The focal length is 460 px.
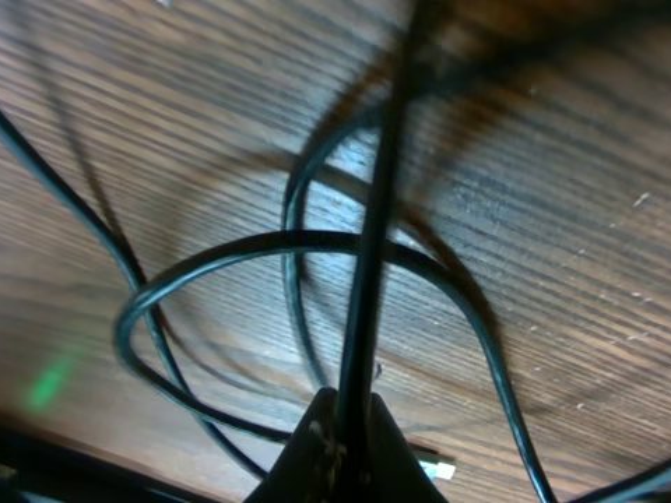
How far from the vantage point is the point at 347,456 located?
0.240 ft

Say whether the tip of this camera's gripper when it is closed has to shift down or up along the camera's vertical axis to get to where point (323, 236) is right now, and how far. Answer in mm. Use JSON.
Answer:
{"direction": "up", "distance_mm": 37}

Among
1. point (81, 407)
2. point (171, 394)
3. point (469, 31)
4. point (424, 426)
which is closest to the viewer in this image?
point (469, 31)

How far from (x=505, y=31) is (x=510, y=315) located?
0.069 meters

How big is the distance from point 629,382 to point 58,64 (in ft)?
0.527

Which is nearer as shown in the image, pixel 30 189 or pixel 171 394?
pixel 30 189

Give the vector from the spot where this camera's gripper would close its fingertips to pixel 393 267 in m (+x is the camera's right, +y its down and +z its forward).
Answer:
(0.012, -0.030, 0.018)

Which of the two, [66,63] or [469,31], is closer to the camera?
[469,31]

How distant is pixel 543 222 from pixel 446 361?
5.8 centimetres

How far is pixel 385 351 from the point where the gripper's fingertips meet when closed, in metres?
0.045

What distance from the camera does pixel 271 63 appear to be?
86 mm

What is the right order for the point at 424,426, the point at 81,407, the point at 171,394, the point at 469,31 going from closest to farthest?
the point at 469,31
the point at 424,426
the point at 171,394
the point at 81,407

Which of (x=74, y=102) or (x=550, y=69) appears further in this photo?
(x=74, y=102)

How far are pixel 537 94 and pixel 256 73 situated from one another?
2.05 inches

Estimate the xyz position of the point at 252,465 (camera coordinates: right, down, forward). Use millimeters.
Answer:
(-42, 110, 232)

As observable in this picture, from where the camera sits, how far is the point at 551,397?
0.133 metres

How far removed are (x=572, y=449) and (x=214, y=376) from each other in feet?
0.434

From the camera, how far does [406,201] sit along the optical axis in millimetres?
99

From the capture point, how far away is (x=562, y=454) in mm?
153

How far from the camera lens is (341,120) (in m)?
0.090

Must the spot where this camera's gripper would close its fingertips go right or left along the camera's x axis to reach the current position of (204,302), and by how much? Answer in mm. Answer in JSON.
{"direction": "left", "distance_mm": 44}

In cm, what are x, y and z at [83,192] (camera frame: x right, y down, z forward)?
(-6.9, -1.6, 12.6)

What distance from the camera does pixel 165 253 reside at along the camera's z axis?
13.5cm

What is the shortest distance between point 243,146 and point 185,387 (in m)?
0.125

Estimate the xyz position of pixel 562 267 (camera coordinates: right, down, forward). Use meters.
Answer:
(0.051, 0.004, 0.100)

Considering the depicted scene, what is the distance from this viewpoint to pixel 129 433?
256 millimetres

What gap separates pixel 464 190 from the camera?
93 mm
